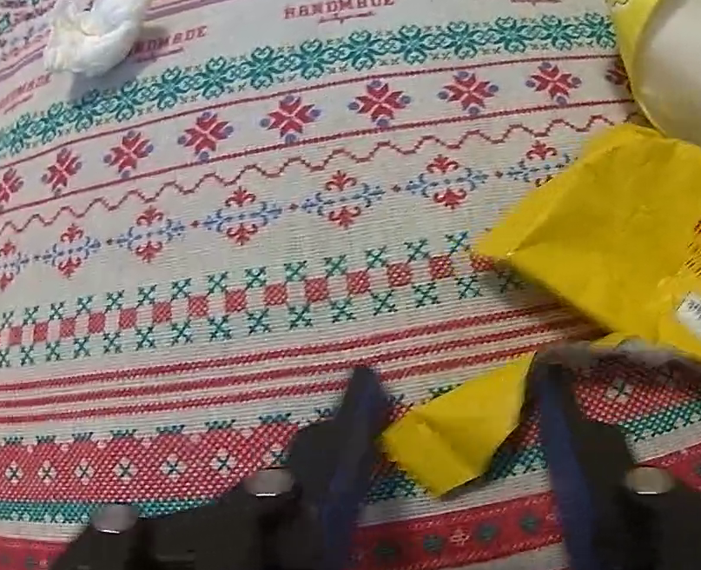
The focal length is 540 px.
> Which one's further back, pixel (319, 442) or pixel (505, 249)?
pixel (505, 249)
> Depth to pixel (388, 3), please. Use millimetres.
163
> Tell me the distance between the camera and pixel (397, 153). Use millimetres.
142
